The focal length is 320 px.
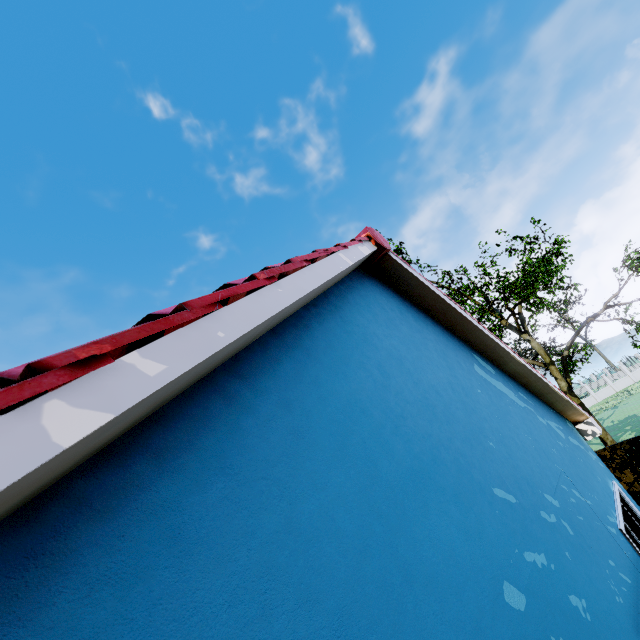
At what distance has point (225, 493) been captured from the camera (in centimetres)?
116

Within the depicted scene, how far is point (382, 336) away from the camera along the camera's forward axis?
2938mm

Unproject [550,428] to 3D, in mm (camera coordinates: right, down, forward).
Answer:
(3571, 1681, 4957)

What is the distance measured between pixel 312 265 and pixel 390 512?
150cm

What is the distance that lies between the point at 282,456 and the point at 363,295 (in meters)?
2.13

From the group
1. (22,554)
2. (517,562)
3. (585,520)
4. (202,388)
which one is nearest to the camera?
(22,554)

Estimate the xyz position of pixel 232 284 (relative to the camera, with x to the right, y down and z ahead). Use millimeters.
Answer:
(-450, -183, 1646)

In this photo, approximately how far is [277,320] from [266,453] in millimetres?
725

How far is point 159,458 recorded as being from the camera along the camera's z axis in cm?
108

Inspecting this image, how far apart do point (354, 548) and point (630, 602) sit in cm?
344

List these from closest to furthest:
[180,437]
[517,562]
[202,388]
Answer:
[180,437] < [202,388] < [517,562]

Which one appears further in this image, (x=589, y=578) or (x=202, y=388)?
(x=589, y=578)

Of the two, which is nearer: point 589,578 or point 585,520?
point 589,578

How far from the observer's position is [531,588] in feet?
6.64

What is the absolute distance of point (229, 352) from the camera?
1400 mm

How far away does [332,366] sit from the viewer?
2.11 metres

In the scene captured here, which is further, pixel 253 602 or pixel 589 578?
pixel 589 578

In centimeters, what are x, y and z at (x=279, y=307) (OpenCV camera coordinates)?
(-20, -6, 158)

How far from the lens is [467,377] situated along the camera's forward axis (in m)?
3.83

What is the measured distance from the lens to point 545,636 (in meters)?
1.83

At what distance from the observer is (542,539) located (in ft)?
8.30

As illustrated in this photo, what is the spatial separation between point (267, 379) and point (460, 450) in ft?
5.95

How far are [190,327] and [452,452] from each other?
86.8 inches
